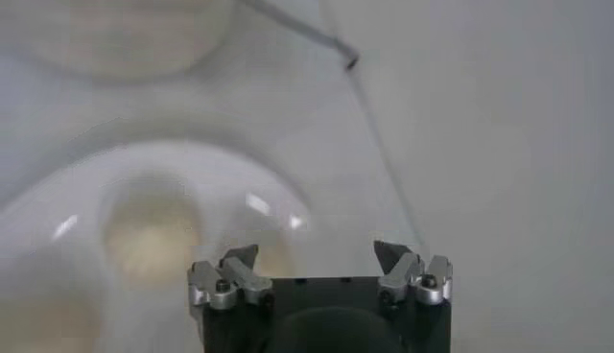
depth check: pixel x=468, y=257 beyond pixel x=15, y=164? Return a boolean. -> True
Checking: how far is pixel x=406, y=329 from my camera right now? Roughly is fine. -> Approximately 13 centimetres.
How far is pixel x=301, y=274 from me, looking through this camera? Roughly is fine. -> Approximately 35 centimetres.
please estimate depth for pixel x=172, y=327
Roughly is fine. -> Approximately 29 centimetres.
How far is pixel x=254, y=65 from where the picture was taken? Roughly is fine. -> Approximately 44 centimetres.
What is the distance between the camera and pixel x=557, y=93? Roughly is fine. -> Approximately 30 centimetres.
